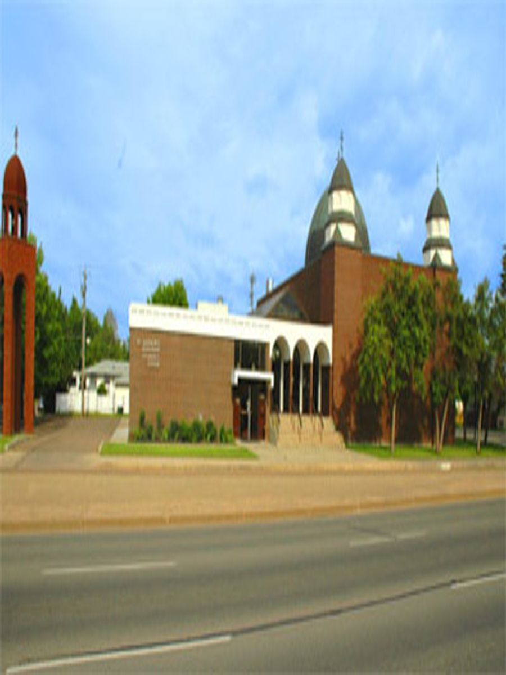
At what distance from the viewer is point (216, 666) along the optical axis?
445cm

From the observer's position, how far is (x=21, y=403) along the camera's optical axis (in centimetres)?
3772

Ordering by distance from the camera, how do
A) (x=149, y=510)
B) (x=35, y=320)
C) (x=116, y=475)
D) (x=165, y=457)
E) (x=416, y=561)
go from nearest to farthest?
(x=416, y=561), (x=149, y=510), (x=116, y=475), (x=165, y=457), (x=35, y=320)

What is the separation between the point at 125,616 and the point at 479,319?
93.2 feet

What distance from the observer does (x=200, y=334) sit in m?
27.6

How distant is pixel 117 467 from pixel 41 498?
582 centimetres

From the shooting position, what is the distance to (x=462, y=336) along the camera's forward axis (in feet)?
98.3

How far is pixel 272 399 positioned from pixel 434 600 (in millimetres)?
26144

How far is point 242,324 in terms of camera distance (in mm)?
28906

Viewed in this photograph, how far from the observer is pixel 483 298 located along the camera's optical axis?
30156 millimetres

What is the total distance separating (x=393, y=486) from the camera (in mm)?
17516

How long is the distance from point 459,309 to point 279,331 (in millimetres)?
10033

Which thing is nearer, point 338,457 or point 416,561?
point 416,561

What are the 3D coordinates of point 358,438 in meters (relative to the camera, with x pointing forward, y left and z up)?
(32.38, -6.39, -6.09)

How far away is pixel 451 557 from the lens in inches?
345

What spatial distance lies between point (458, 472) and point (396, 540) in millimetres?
14751

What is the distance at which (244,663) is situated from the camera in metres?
4.53

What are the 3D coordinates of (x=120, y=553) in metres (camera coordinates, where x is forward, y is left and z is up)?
(8.38, 2.08, -3.37)

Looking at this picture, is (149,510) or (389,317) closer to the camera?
(149,510)

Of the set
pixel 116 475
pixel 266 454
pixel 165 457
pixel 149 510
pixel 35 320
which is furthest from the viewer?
pixel 35 320

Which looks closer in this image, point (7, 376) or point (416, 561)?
point (416, 561)

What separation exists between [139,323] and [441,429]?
62.7ft

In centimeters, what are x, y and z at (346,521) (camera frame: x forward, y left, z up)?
(1205, -210, -412)
